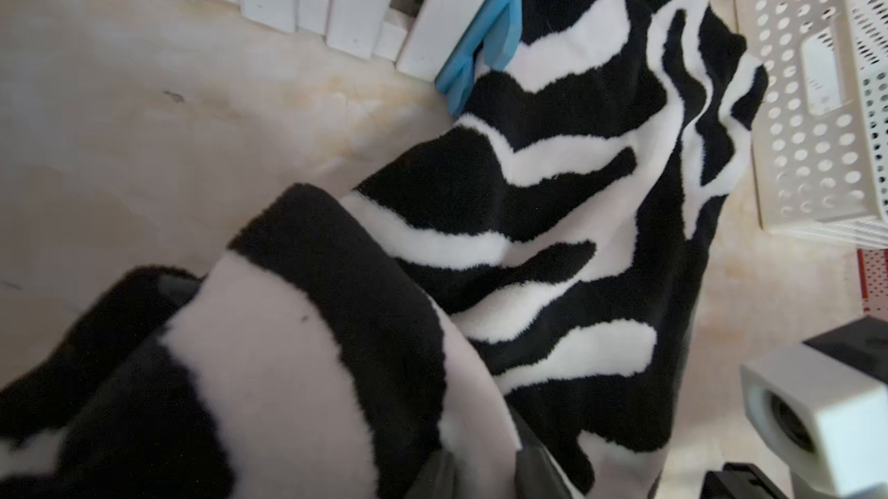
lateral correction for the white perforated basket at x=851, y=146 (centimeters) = right: 29.4
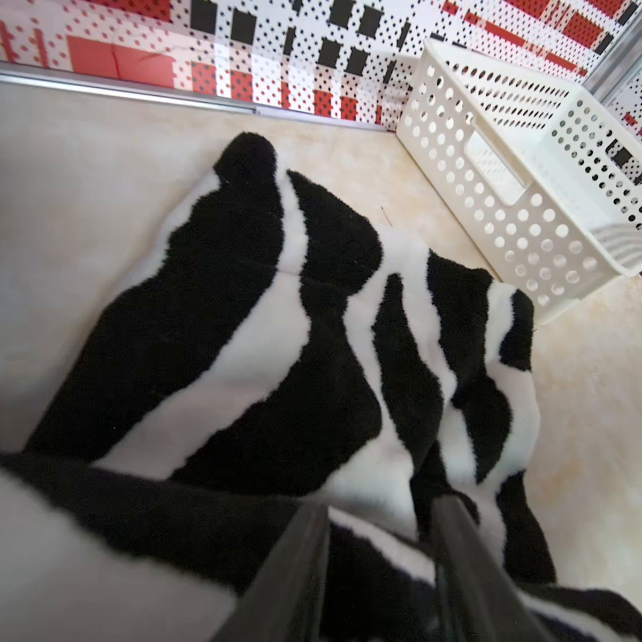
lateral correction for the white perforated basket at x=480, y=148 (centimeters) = right: 8.7
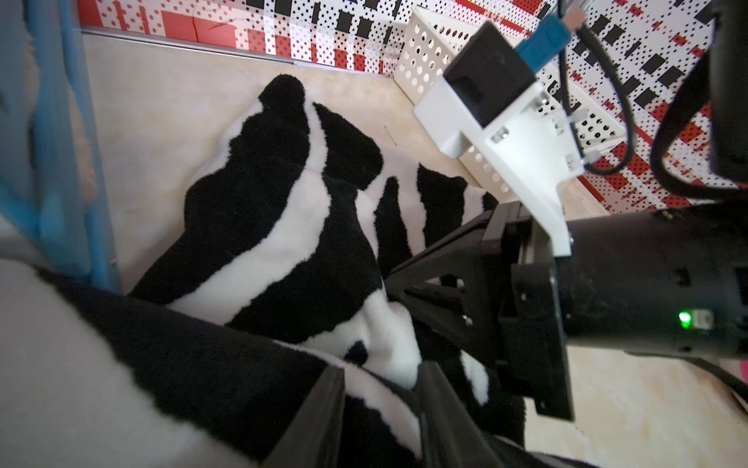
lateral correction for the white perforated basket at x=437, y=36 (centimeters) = right: 7.0
